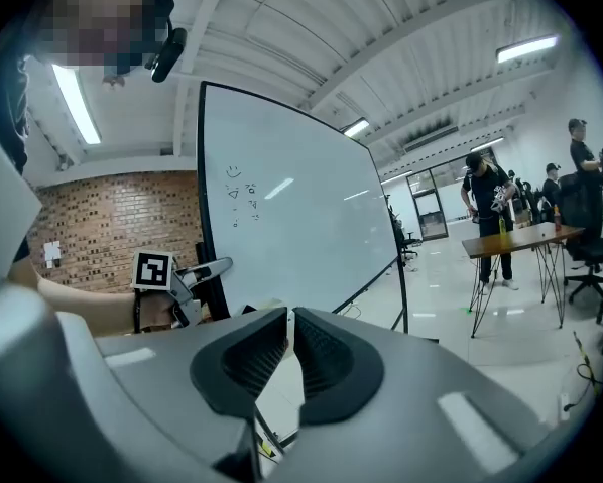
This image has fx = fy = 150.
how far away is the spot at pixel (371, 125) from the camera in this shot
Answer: 201.1 cm.
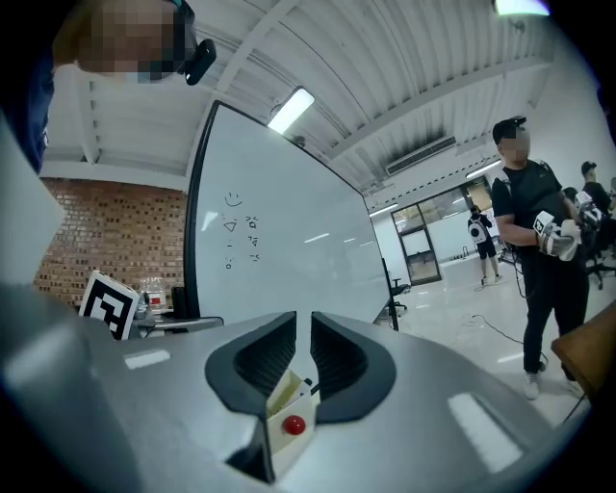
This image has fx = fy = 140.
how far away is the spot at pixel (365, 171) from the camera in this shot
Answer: 230.1 cm.
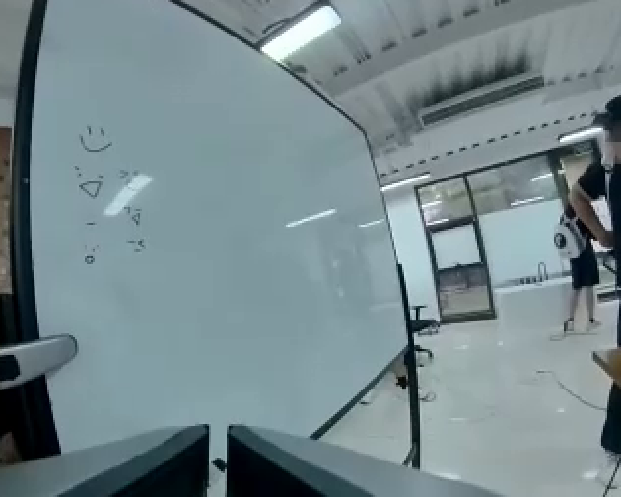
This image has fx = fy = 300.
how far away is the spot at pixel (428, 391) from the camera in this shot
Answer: 234.6 cm.
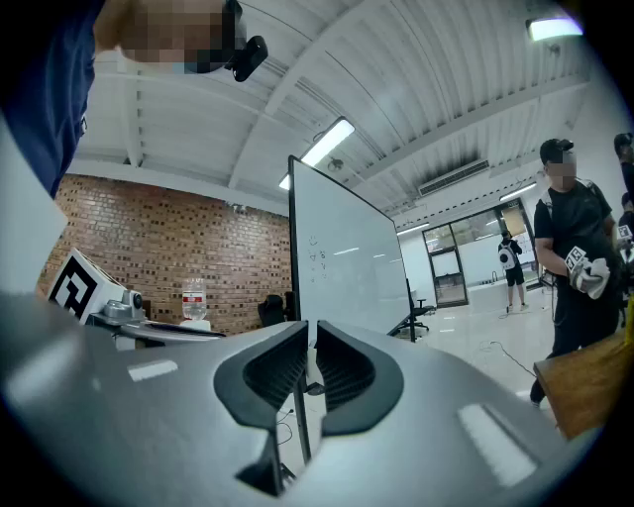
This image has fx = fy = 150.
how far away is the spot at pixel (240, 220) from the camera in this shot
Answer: 176.1 cm.
